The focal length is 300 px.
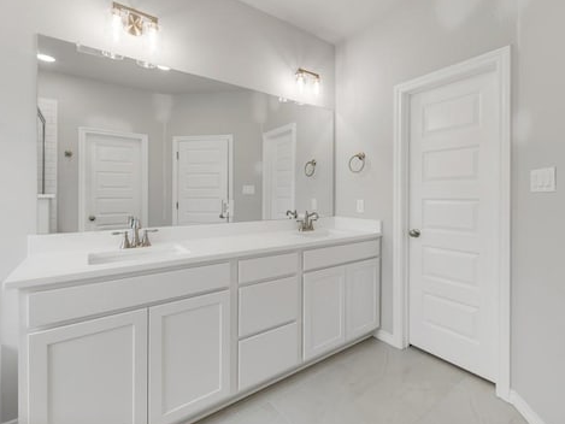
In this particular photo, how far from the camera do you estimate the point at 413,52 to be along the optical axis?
217 cm

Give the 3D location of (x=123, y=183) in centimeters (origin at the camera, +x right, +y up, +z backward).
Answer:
(-99, 18, -193)

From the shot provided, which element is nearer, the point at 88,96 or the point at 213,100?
the point at 88,96

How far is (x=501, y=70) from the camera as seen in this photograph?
1.63 m

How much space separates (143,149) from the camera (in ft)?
6.52

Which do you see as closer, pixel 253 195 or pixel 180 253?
pixel 180 253

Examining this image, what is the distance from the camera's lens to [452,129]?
6.54 feet

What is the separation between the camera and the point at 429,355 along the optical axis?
2227 millimetres

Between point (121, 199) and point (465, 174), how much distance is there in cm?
223

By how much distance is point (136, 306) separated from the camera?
1387 millimetres

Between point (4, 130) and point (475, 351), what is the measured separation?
2998 millimetres

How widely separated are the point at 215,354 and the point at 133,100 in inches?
63.1

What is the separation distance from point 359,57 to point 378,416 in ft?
8.83

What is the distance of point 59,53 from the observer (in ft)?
5.45

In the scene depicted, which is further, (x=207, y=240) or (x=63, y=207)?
(x=207, y=240)

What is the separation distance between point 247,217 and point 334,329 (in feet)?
3.45

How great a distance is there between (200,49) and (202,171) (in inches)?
33.3

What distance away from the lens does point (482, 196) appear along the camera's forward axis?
1.84 m

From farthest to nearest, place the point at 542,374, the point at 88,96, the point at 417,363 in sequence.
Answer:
the point at 417,363
the point at 88,96
the point at 542,374

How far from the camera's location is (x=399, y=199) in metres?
2.28

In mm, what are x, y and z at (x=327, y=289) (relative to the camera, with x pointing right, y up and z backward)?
(321, -544, -2098)

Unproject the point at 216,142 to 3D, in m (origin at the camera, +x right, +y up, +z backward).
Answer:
(-0.48, 0.52, -2.22)

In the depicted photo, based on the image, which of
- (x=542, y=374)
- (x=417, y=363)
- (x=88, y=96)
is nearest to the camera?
(x=542, y=374)
